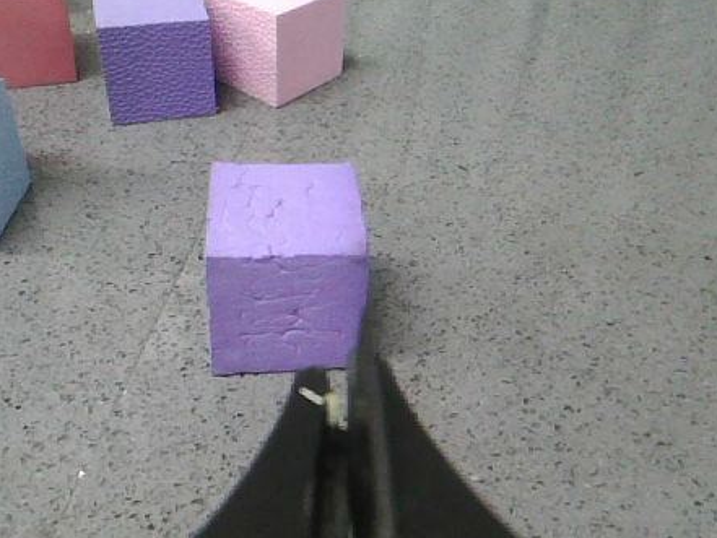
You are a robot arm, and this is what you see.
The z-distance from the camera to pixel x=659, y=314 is 0.349 m.
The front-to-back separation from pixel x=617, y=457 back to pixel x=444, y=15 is 0.301 m.
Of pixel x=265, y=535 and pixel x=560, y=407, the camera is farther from pixel x=560, y=407.
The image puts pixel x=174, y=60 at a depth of 0.433 m.
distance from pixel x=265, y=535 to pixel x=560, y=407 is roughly 0.248 m
